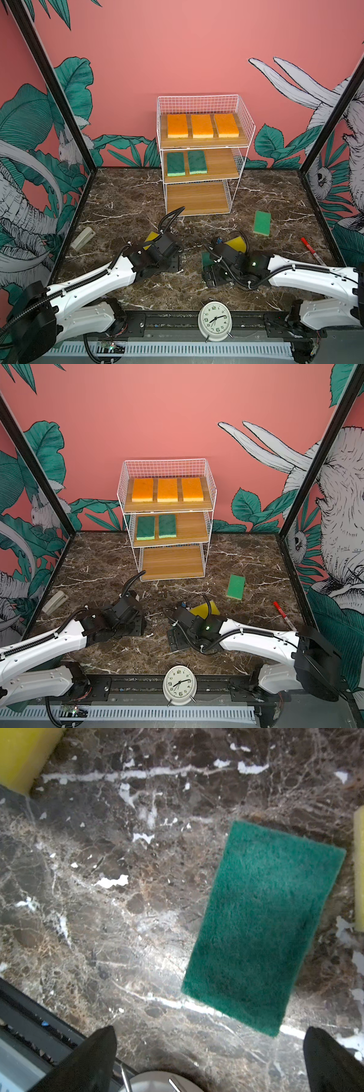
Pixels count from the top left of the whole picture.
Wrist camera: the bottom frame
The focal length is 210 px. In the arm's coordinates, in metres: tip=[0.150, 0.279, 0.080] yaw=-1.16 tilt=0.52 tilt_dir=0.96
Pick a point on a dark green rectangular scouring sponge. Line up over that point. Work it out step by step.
Dark green rectangular scouring sponge: at (262, 925)
Where the gripper would land: (227, 995)
Offset right in the picture ≈ 0.022 m
Offset up in the picture ≈ 0.044 m
Picture right, in the arm's axes = (cos(yaw), sin(yaw)) = (cos(-1.16), sin(-1.16)) = (0.399, -0.917)
Picture up, in the arm's axes = (-sin(yaw), cos(yaw)) = (0.917, 0.399)
Move = offset right × picture right + offset up × picture up = 0.022 × (0.399, -0.917) + 0.044 × (0.917, 0.399) = (0.049, -0.003) m
New position = tip + move = (0.150, 0.279) + (0.049, -0.003) = (0.199, 0.276) m
Distance to move = √(0.049² + (-0.003)²) = 0.049 m
Lined up to begin with (within 0.02 m)? 0.049 ≥ 0.02, so no
